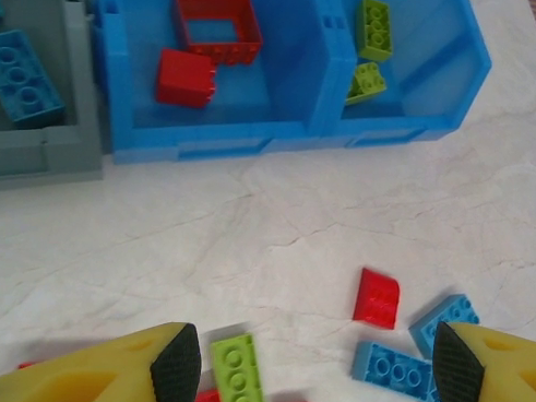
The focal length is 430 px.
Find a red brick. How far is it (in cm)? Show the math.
Pixel: (185, 77)
Edge pixels: (158, 75), (215, 83)
Apparent size = √((215 - 158)² + (83 - 75)²) = 58 px
Physical size ≈ 4.3 cm
Distance from the camera = focal length × physical size / apparent size = 430 × 4.3 / 58 = 31.9 cm
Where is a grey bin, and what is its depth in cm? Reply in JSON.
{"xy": [36, 152], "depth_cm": 25.1}
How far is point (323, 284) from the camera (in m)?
0.37
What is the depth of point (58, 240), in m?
0.29
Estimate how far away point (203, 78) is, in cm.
33.4
